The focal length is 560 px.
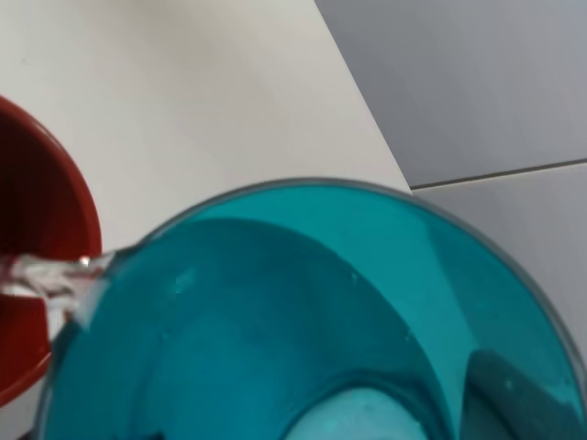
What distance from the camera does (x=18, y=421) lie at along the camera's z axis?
23.3 cm

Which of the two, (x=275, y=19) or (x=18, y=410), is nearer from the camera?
(x=18, y=410)

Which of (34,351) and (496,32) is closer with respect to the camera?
(34,351)

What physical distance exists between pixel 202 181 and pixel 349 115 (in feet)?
0.405

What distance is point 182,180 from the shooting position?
0.300 meters

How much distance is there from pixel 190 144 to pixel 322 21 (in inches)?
5.02

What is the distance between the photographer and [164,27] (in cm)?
29.6

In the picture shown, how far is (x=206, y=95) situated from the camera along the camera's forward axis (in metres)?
0.311

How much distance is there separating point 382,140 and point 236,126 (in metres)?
0.127

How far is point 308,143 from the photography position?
0.347 meters

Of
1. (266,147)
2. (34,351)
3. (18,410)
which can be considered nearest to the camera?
(34,351)

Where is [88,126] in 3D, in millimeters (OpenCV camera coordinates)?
(-97, -44, 264)

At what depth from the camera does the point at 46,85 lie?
250 millimetres

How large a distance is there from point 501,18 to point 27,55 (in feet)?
1.048

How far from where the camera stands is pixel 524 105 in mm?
444

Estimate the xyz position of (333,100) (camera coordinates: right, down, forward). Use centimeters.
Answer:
(2.5, -7.9, 36.6)

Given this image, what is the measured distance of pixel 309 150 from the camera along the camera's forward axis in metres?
0.348

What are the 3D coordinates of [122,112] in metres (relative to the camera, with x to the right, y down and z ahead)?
(-0.086, -0.054, 0.279)

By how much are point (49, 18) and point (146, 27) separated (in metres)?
0.049

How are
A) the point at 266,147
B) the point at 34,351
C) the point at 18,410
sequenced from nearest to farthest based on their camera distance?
1. the point at 34,351
2. the point at 18,410
3. the point at 266,147

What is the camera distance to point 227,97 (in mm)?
316

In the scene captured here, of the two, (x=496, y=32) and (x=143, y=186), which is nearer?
(x=143, y=186)

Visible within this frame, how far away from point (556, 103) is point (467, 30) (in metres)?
0.087
